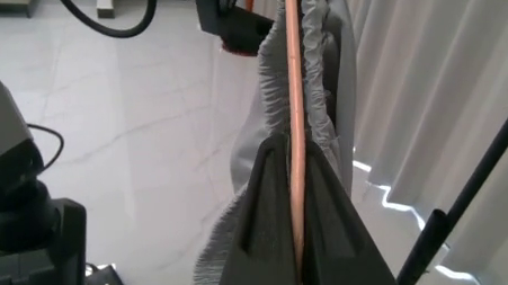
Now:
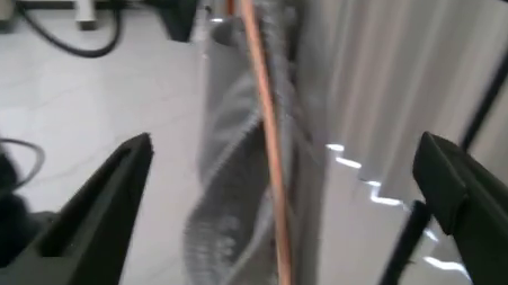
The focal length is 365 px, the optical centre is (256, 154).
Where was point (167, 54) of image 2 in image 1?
[182, 44]
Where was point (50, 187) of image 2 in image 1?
[57, 172]
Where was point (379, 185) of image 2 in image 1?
[390, 190]
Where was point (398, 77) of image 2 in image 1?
[418, 81]
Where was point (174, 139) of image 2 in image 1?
[187, 131]
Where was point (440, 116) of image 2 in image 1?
[459, 121]
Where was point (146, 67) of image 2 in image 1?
[163, 57]
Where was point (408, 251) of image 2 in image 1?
[426, 261]
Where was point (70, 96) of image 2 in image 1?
[87, 82]
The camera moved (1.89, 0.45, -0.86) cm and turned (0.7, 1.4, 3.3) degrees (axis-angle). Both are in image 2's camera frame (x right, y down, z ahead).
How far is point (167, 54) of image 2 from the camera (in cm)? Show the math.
In image 1: (182, 44)
Lens distortion: small
Without the rotation = (182, 44) rotated by (-0.7, -1.4, -3.3) degrees = (167, 53)
Parallax in y = 53 - 54 = -1 px, too small to triangulate
Estimated depth: about 312.0 cm
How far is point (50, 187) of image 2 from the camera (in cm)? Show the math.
In image 1: (57, 172)
Lens distortion: small
Without the rotation = (57, 172) rotated by (-0.7, -1.4, -3.3) degrees = (47, 189)
Parallax in x = 47 - 50 = -3 px, too small to triangulate
Estimated depth: about 171.7 cm
